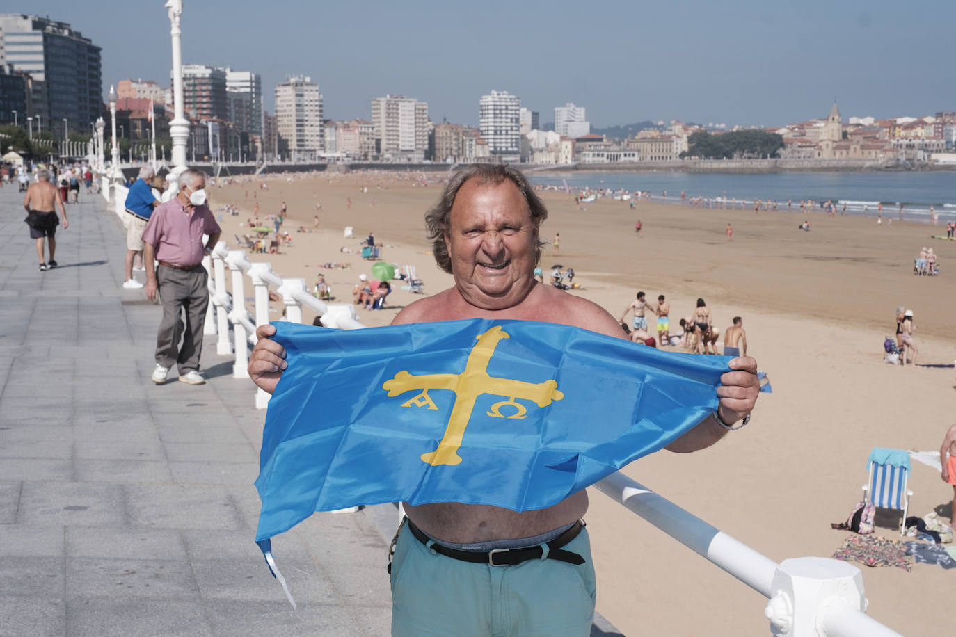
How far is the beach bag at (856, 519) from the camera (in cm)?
707.4
